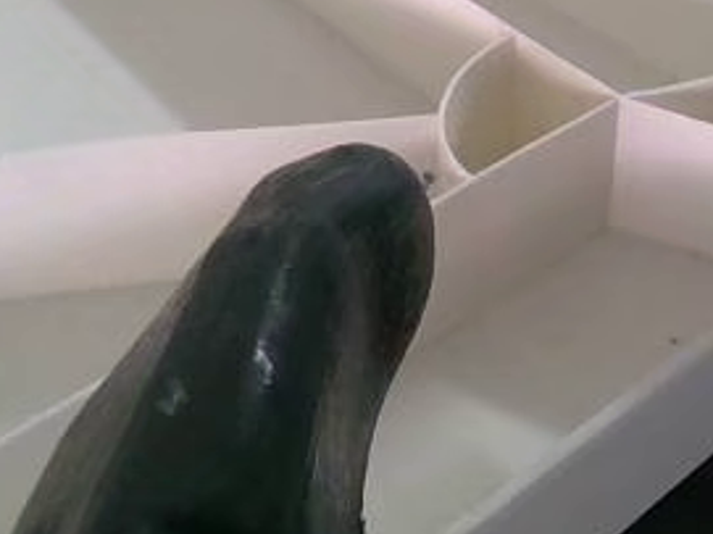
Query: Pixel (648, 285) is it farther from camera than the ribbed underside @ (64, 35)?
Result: No.
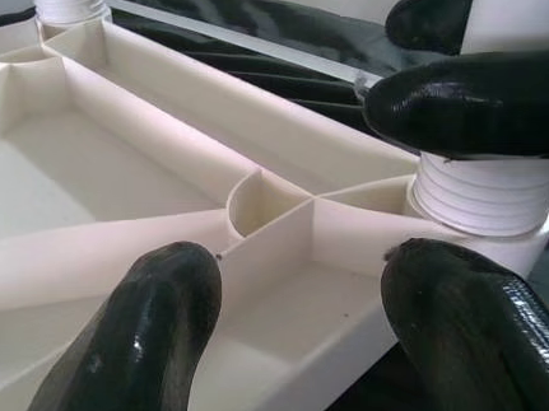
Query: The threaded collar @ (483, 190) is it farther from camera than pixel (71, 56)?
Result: No.
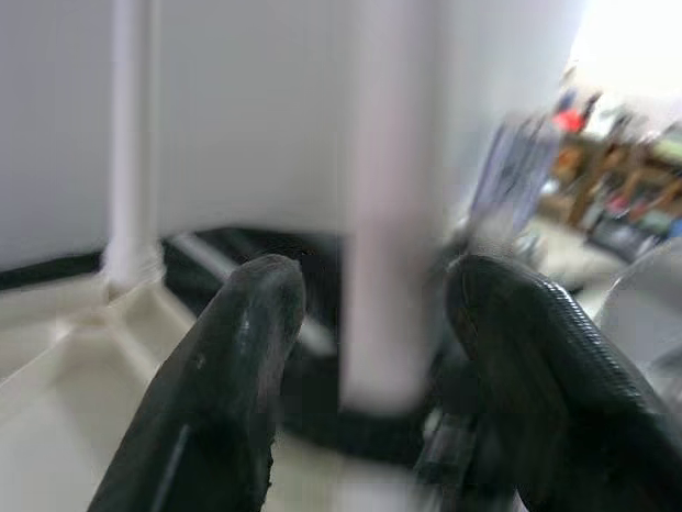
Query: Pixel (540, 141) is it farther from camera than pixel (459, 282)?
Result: Yes.
